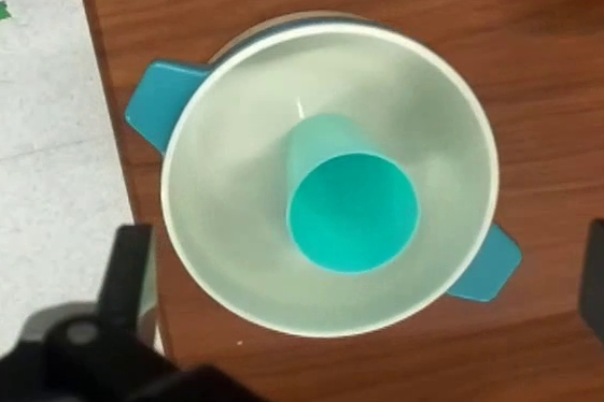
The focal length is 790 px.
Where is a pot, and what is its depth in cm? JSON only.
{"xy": [227, 209], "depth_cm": 34.8}
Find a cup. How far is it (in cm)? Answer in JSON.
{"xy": [355, 209], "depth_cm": 29.3}
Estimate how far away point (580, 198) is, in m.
0.356
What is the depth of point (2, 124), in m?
1.122
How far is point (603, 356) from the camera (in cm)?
38.3
